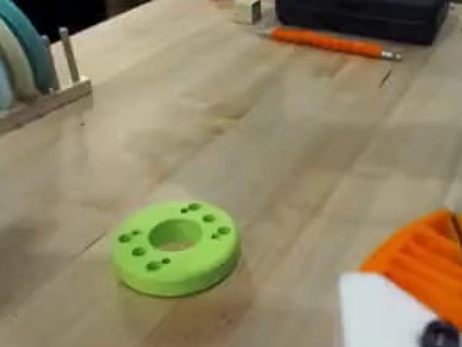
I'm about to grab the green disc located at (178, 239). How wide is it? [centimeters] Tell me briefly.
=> 8.6 centimeters wide.
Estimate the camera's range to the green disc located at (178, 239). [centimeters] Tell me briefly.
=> It's 42.6 centimeters away.
